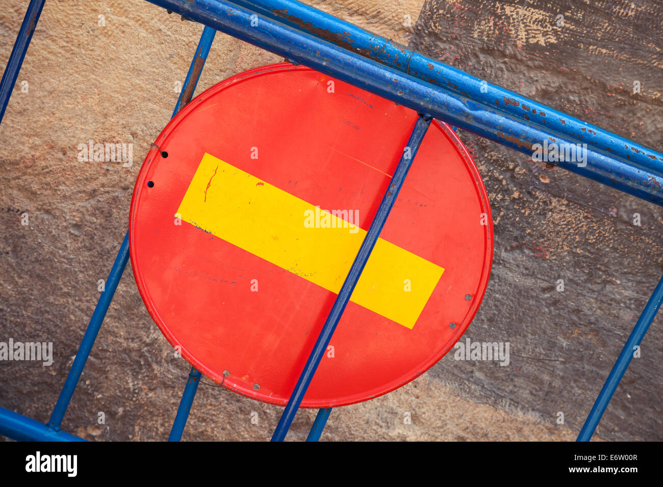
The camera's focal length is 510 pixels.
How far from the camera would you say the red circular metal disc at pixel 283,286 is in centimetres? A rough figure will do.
86 centimeters
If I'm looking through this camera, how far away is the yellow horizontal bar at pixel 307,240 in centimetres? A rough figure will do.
84 centimeters
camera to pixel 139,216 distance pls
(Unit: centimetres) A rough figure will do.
83 centimeters
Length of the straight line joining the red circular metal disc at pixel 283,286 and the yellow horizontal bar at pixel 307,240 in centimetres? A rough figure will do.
9 centimeters
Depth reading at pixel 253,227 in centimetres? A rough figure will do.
84 centimeters
